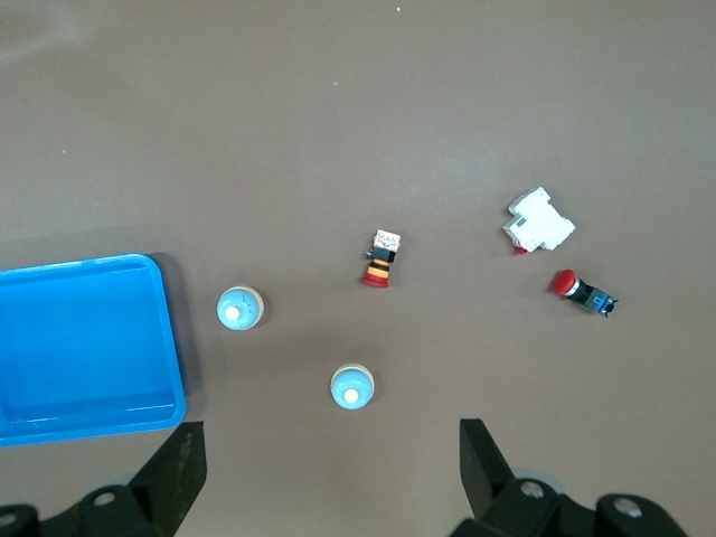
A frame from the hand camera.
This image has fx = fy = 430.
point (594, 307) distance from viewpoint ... 0.579 m
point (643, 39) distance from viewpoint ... 0.563 m
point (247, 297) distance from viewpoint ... 0.603 m
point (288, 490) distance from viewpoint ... 0.673 m
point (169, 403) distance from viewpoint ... 0.656 m
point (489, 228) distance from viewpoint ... 0.606 m
